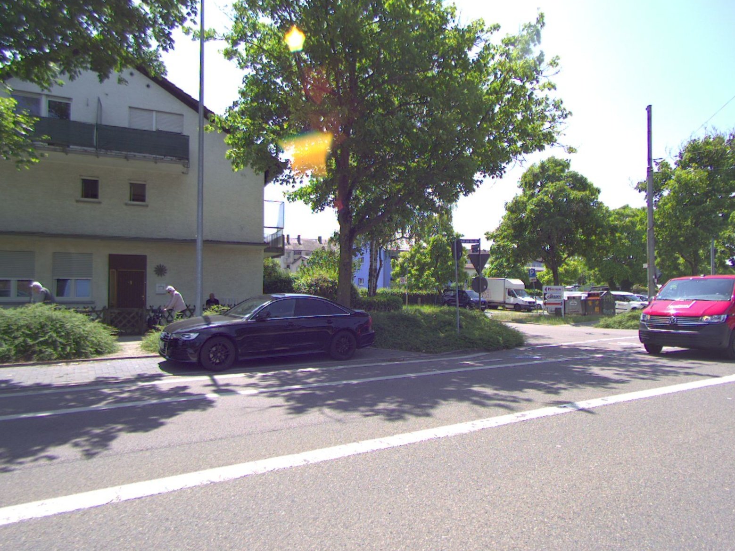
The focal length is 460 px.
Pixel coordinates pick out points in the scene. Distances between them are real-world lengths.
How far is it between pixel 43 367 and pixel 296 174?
811cm

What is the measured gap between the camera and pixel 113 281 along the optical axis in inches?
668

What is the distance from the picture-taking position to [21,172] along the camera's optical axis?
15.8 meters

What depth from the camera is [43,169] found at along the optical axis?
52.9 ft

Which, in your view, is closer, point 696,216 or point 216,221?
point 216,221

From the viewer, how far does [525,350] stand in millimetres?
11980

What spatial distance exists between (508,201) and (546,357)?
795 inches

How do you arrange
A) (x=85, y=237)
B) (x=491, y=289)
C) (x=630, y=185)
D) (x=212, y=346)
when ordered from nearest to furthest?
(x=212, y=346), (x=85, y=237), (x=630, y=185), (x=491, y=289)

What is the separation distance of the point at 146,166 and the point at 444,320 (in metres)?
12.5

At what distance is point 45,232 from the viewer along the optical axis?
15.3 m

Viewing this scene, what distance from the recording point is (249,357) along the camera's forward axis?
393 inches

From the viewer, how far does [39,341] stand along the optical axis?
9.36 metres

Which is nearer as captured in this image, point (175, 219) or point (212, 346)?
point (212, 346)

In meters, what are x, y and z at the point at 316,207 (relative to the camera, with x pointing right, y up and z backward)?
(-1.93, 2.45, -17.24)

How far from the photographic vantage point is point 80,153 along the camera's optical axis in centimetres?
1599

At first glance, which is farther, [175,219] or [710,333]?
[175,219]

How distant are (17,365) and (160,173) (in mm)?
10752

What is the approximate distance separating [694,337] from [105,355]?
13.3 metres

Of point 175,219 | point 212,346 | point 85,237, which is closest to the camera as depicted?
point 212,346

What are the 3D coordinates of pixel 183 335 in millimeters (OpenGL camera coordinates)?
(-3544, -1113, -8797)

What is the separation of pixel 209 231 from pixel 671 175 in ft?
75.4

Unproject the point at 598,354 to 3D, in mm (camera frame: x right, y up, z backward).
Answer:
(5422, -1777, -11079)

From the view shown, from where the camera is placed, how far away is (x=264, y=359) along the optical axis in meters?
9.94
